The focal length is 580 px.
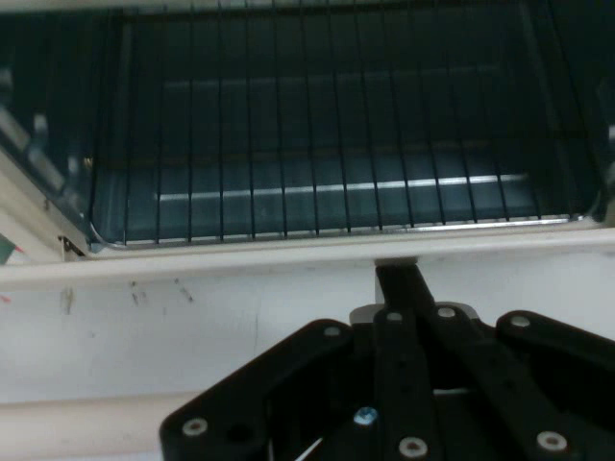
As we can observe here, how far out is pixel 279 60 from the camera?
1.703 ft

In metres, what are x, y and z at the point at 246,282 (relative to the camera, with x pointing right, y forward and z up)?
(-0.048, 0.454, -0.042)

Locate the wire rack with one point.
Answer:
(317, 144)

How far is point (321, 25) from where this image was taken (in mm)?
532

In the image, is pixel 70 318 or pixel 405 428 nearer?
pixel 405 428

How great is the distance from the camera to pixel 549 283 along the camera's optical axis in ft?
1.488

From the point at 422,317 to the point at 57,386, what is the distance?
0.358 metres

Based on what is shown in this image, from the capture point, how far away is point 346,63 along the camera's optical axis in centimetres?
51.8

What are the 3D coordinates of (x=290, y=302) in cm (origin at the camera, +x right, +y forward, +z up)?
(-1.3, 44.8, -5.6)

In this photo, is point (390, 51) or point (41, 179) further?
point (390, 51)

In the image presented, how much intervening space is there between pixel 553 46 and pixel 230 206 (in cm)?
30.4

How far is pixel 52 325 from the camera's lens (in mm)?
442

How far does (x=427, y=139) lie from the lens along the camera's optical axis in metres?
0.489

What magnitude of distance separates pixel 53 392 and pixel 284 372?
35.7 centimetres

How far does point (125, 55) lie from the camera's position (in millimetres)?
515

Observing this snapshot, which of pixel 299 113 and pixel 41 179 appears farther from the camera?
pixel 299 113

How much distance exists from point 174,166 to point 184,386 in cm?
17.6

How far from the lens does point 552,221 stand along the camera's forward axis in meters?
0.452
